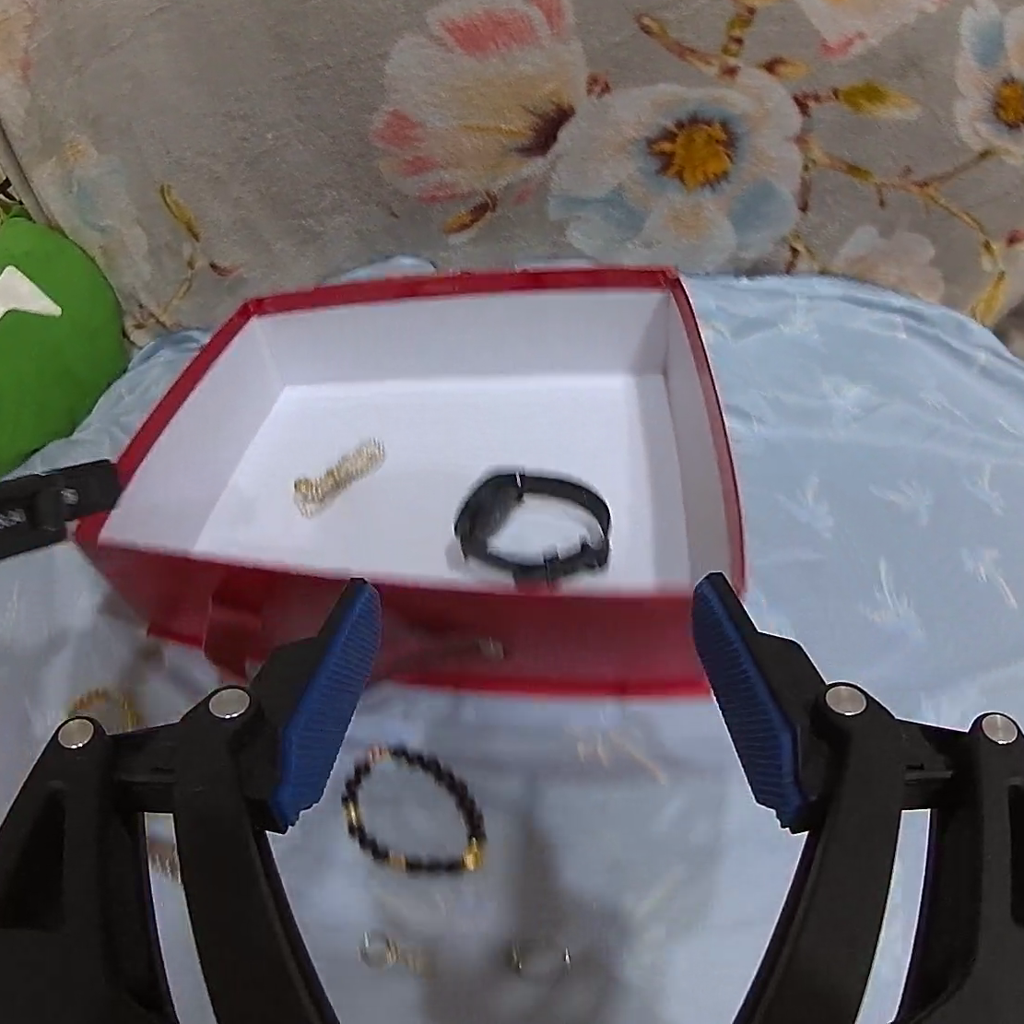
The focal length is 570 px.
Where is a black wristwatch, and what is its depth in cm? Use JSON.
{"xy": [499, 493], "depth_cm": 29.9}
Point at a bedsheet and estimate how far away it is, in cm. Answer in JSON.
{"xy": [971, 535], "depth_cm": 30.0}
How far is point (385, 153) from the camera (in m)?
0.415
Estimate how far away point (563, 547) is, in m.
0.316
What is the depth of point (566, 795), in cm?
21.3
